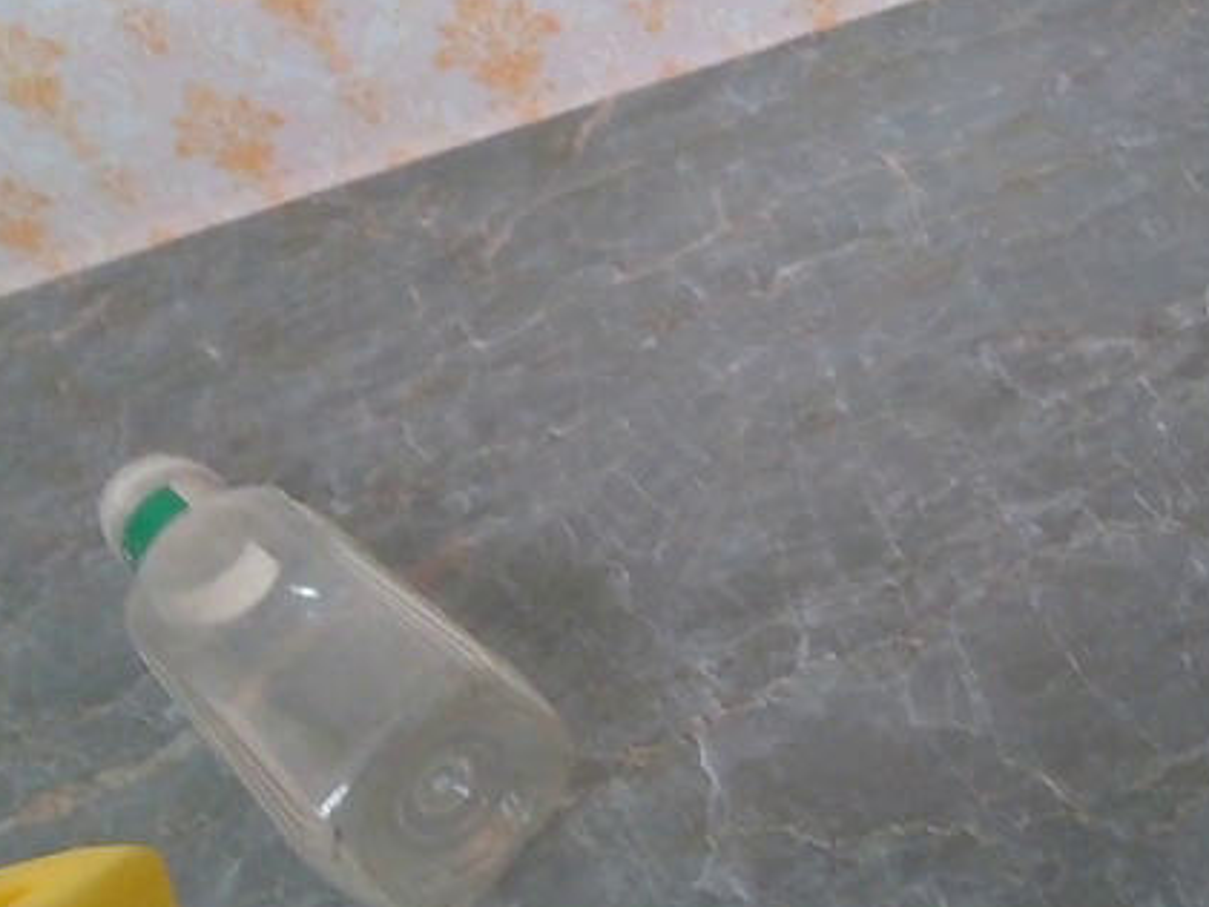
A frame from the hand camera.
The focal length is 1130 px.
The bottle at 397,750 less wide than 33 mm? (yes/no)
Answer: No
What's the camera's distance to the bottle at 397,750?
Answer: 241 mm
